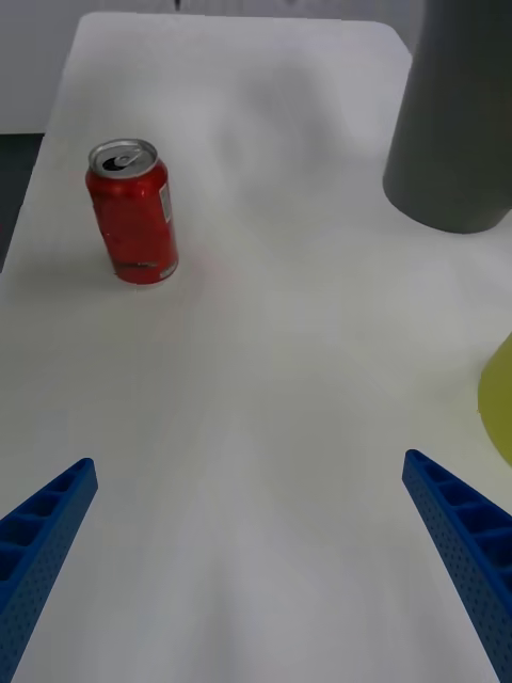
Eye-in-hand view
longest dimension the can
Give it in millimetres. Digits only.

125

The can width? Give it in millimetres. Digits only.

61

